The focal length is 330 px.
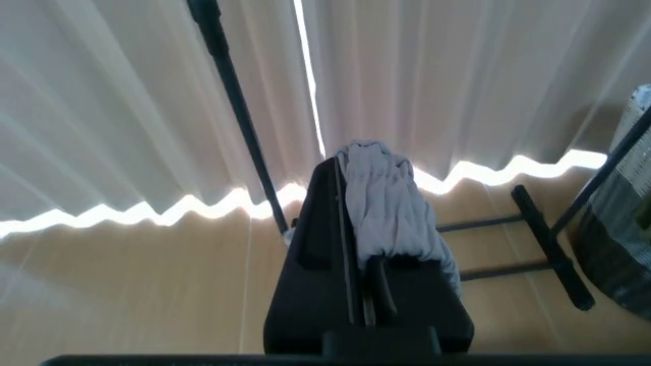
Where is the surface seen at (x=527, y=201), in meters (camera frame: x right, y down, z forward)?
(0.657, 0.073, 1.075)

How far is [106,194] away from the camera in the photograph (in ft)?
3.814

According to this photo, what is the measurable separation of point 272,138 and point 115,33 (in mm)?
457

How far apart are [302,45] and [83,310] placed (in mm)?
1052

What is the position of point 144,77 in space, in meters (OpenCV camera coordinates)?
(-0.416, -0.236, 0.777)

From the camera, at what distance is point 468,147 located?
1103 millimetres

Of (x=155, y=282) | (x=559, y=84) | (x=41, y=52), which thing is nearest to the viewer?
(x=41, y=52)

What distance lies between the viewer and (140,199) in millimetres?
1193

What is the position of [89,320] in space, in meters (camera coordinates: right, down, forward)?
(-0.727, 0.440, 1.025)

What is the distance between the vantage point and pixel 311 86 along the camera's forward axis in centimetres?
83.1

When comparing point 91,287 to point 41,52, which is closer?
point 41,52

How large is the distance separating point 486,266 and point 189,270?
92.3 cm

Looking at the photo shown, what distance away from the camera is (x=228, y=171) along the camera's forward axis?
110.3 centimetres

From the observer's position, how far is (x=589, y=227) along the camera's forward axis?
89.3 cm

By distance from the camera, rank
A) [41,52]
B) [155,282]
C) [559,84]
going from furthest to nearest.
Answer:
[155,282] → [559,84] → [41,52]

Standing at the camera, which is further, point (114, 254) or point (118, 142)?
point (114, 254)

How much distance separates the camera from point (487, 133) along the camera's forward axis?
1.042 metres

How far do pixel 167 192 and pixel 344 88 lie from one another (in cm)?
73.8

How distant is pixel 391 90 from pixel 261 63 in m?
0.333

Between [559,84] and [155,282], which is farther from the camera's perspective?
[155,282]

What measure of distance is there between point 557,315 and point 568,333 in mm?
45

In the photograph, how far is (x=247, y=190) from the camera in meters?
1.125

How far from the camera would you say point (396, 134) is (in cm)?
99.7
